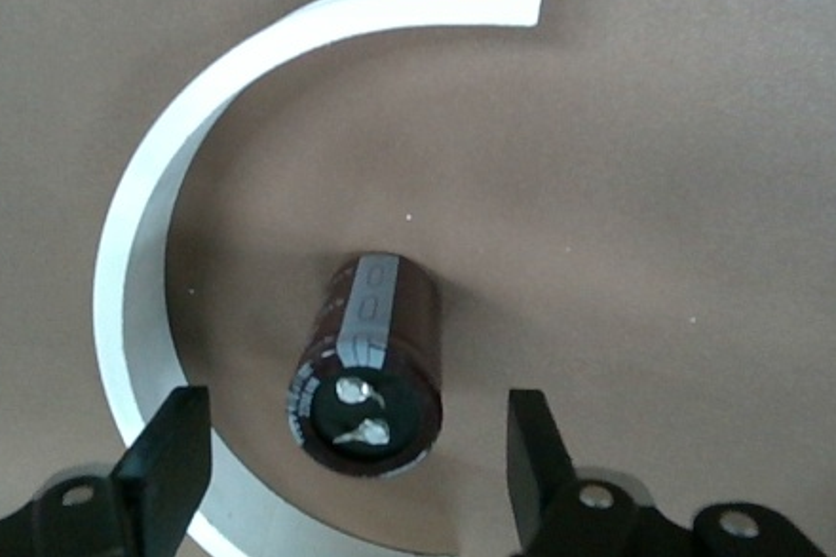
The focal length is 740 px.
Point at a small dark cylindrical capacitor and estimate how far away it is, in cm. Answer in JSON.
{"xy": [365, 407], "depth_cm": 13.6}
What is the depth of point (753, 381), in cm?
17.7
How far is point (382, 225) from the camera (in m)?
0.17
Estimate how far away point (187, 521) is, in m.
0.14
